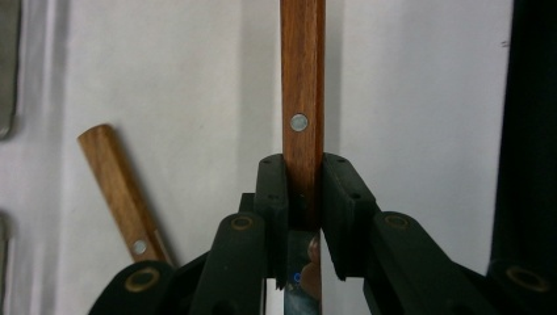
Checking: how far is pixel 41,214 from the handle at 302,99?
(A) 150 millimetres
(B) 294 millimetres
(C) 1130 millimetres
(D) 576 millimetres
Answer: (A)
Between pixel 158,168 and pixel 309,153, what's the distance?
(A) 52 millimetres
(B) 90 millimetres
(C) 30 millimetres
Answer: (B)
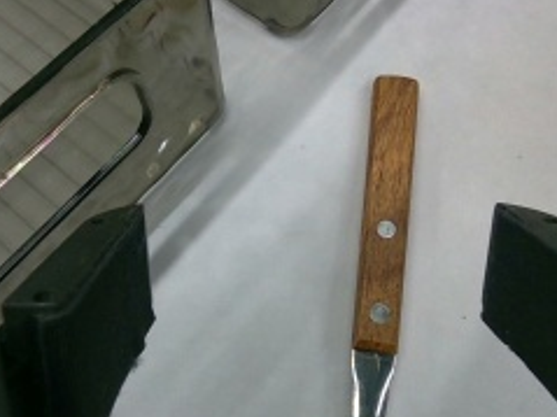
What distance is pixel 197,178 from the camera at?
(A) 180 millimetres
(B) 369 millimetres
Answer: (A)
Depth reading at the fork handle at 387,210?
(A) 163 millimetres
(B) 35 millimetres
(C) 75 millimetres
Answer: (A)
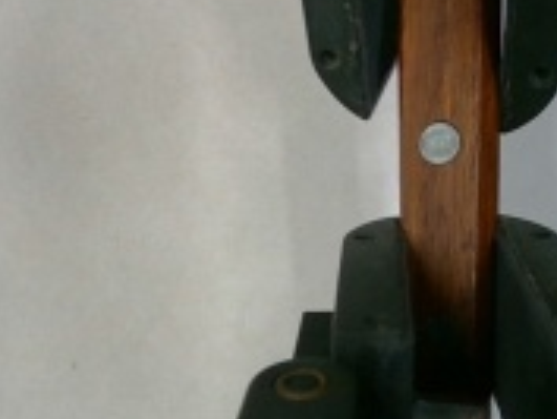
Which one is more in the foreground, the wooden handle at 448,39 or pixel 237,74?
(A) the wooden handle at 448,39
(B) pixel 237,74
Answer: (A)
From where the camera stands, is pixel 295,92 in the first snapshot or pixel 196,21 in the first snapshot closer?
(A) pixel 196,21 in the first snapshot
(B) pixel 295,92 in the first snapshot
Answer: (B)
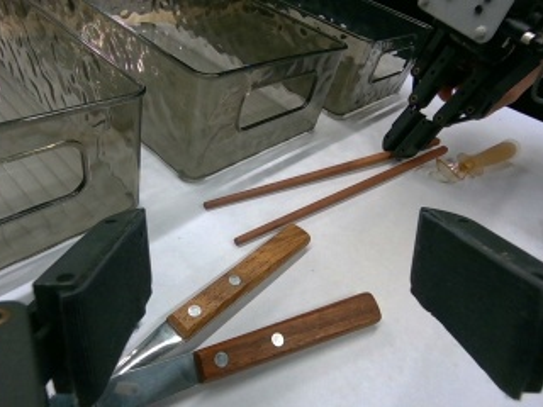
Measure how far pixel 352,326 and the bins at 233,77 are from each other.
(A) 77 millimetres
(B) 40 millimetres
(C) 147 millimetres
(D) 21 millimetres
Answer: (C)
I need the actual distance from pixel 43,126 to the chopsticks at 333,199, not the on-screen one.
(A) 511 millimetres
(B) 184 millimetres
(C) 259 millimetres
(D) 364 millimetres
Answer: (B)
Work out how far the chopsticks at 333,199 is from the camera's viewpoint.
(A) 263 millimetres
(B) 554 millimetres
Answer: (A)
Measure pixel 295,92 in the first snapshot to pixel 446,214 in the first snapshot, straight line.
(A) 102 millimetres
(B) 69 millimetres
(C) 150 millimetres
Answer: (A)
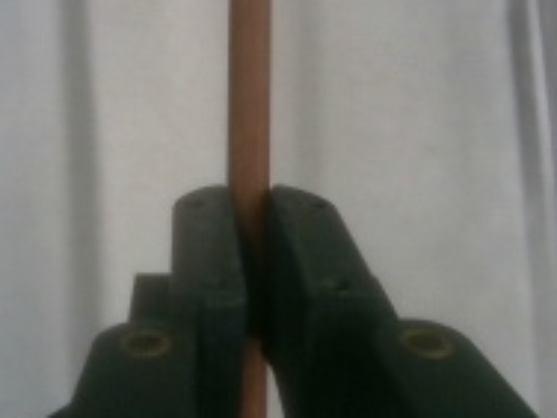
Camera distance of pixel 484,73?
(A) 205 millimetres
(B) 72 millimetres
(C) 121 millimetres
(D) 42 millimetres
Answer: (A)
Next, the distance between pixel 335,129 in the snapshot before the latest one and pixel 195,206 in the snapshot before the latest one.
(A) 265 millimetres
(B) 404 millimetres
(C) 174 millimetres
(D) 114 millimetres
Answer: (C)
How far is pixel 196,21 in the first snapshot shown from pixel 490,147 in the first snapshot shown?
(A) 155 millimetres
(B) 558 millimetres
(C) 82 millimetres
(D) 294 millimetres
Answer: (A)
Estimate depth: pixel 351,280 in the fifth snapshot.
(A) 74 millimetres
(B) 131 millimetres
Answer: (A)
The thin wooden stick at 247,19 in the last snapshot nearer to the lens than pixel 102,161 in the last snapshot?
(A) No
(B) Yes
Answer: (B)
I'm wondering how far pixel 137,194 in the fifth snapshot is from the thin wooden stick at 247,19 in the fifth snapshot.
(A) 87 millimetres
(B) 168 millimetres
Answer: (A)
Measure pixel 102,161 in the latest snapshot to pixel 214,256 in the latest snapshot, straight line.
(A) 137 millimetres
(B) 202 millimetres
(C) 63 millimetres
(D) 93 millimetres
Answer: (D)
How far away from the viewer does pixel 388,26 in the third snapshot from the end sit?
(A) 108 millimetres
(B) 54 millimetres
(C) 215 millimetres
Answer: (A)
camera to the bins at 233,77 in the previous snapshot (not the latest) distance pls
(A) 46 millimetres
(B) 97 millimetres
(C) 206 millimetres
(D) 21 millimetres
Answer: (C)
